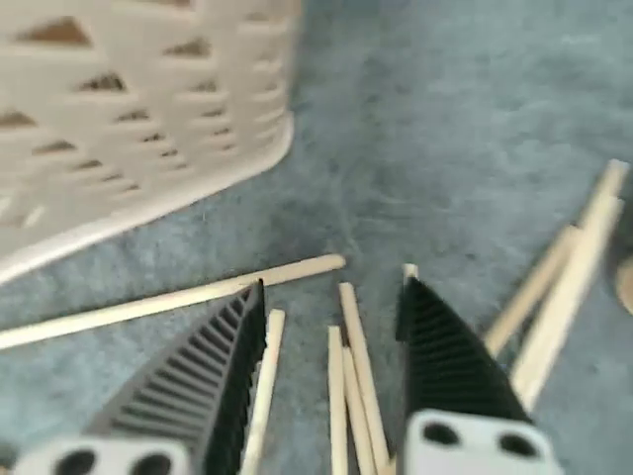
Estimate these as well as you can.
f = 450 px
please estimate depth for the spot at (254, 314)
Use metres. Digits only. 0.120
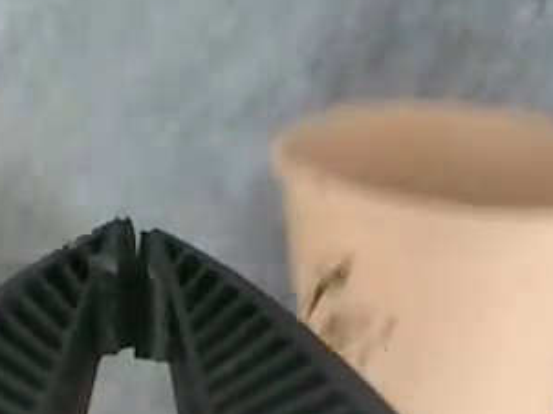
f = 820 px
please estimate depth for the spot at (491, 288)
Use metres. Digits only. 0.166
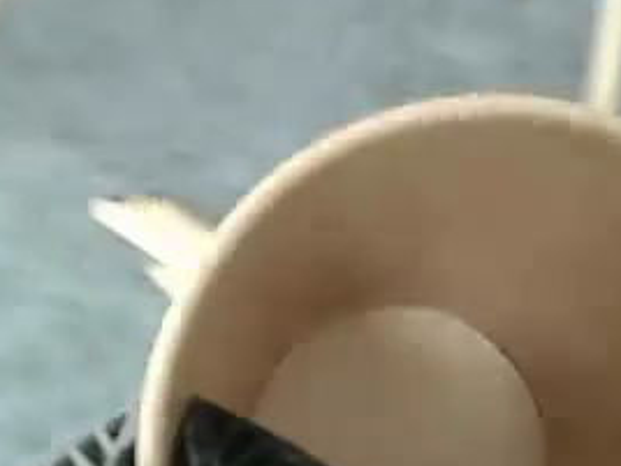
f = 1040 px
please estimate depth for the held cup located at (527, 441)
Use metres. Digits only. 0.185
